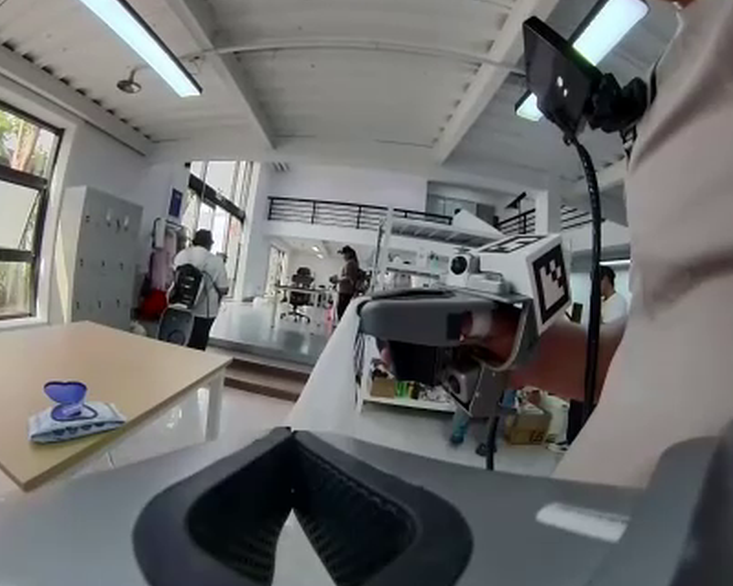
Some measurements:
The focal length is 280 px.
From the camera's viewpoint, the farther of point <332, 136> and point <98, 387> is point <332, 136>.
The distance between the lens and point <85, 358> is seventy-one centimetres.
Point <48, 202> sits one hundred sixty-eight centimetres from the camera.
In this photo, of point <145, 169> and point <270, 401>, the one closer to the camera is point <270, 401>.
